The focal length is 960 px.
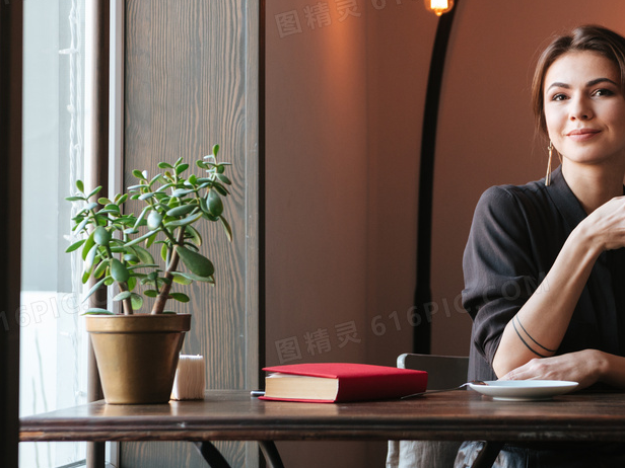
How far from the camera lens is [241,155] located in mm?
2534

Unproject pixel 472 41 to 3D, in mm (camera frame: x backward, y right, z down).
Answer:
(-4471, 753, -913)

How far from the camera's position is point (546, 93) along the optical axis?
190cm

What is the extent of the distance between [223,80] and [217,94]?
41mm

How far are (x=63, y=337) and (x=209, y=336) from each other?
1.56 feet

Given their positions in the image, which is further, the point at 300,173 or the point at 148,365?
the point at 300,173

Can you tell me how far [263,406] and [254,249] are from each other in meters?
1.16

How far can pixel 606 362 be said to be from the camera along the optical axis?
4.86 feet

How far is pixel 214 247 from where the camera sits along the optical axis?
2.52m

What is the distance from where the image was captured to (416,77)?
4.50m

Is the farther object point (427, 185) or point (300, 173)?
point (427, 185)

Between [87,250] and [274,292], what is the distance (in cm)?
127

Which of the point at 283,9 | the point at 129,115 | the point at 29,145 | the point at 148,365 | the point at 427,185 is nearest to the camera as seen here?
the point at 148,365

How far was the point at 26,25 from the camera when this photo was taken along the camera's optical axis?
77.1 inches

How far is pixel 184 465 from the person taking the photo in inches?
93.0

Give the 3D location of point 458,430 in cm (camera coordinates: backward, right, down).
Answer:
(-115, 17, 23)

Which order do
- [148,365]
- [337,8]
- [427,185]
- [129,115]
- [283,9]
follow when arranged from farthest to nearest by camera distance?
[427,185]
[337,8]
[283,9]
[129,115]
[148,365]

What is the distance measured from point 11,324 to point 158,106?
1163 mm

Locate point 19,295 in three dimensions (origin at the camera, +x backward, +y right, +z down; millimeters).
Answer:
(-1332, -391, 82)

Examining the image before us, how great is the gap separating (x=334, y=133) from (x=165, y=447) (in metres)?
1.58

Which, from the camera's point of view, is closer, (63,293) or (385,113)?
(63,293)

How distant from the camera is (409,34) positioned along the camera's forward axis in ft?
14.8

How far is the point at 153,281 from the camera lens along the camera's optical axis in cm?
156
